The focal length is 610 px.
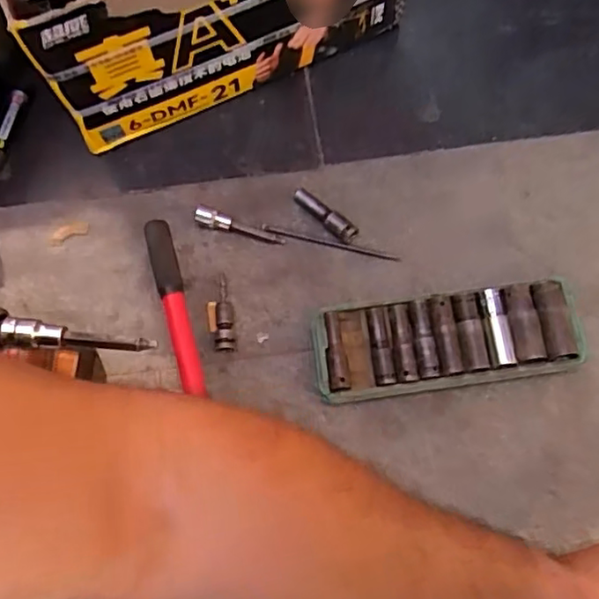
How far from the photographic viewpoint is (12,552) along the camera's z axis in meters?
0.195

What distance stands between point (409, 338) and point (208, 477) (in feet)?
1.256

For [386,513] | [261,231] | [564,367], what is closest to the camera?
[386,513]

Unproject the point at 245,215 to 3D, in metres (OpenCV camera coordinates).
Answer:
(-0.060, -0.094, 0.676)

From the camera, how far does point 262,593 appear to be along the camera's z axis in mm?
271

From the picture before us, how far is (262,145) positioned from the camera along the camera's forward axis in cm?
69.1

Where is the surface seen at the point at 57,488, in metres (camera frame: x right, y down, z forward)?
(-0.081, 0.063, 0.204)

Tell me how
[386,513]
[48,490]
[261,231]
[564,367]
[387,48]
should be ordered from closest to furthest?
[48,490] → [386,513] → [564,367] → [261,231] → [387,48]

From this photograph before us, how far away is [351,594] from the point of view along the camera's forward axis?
0.288m

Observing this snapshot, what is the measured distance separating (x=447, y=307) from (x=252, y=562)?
40.6cm

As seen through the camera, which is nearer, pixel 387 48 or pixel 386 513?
pixel 386 513

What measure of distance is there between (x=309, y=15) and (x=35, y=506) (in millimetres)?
584

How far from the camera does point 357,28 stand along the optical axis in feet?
2.302

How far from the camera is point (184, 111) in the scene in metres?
0.688

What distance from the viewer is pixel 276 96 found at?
71.1 centimetres

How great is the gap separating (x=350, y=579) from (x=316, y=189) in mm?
468

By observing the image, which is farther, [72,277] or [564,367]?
[72,277]

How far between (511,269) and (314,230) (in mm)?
216

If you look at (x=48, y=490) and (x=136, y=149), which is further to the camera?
(x=136, y=149)

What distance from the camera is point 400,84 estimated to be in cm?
71.9

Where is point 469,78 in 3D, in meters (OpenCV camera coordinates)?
(0.201, -0.260, 0.716)

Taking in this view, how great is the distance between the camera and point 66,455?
0.208 m

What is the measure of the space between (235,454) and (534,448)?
17.20 inches
